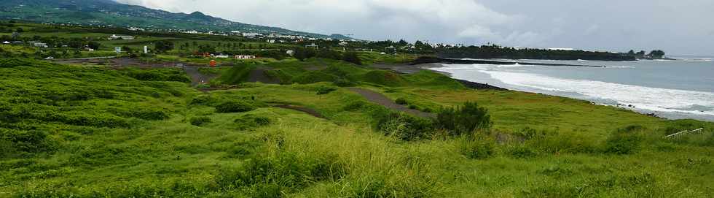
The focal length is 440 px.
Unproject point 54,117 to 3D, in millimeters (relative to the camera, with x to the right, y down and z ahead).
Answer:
(-11547, 695, 16938)

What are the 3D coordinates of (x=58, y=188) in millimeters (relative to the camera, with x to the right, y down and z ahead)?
(-5874, 1750, 8742)

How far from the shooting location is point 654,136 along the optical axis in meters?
16.2

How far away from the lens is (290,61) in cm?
7494

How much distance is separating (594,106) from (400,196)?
4487cm

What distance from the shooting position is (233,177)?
8.78 meters

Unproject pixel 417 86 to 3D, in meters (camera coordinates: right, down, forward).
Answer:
(8.61, -1.77, 63.59)

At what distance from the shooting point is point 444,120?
17828 millimetres

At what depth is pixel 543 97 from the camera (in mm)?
52094

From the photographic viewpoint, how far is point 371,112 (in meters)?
27.0

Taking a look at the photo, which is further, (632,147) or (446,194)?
(632,147)

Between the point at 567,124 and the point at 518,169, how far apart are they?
22.7 metres

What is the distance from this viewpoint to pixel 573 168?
33.4 feet

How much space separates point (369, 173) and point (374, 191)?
58cm

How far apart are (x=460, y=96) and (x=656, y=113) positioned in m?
19.2

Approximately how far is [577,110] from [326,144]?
122 feet

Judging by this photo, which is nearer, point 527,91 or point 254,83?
point 254,83

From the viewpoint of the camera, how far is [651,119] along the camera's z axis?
34906 mm

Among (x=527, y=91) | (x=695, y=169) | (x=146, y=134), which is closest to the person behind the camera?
(x=695, y=169)

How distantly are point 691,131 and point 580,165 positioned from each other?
12.0 metres

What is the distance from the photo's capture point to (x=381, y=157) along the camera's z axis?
7.70 metres

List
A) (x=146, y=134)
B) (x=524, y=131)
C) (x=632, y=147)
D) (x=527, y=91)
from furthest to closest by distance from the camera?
(x=527, y=91) → (x=524, y=131) → (x=146, y=134) → (x=632, y=147)

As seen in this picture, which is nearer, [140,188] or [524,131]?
[140,188]
